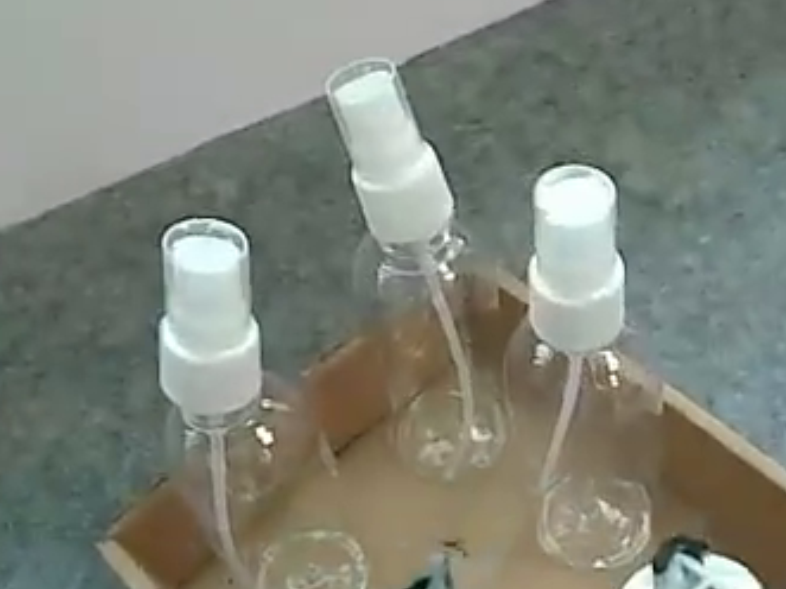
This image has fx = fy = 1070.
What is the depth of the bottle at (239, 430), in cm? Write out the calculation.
Actual size ≈ 3.6 cm
Edges: (172, 457), (305, 405)
Apparent size = √((305 - 172)² + (457 - 405)²) = 143 px
Distance = focal length · actual size / apparent size = 1070 · 3.6 / 143 = 26.9 cm
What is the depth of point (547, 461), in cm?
33.1
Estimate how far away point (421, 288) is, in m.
0.296
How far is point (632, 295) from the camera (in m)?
0.399
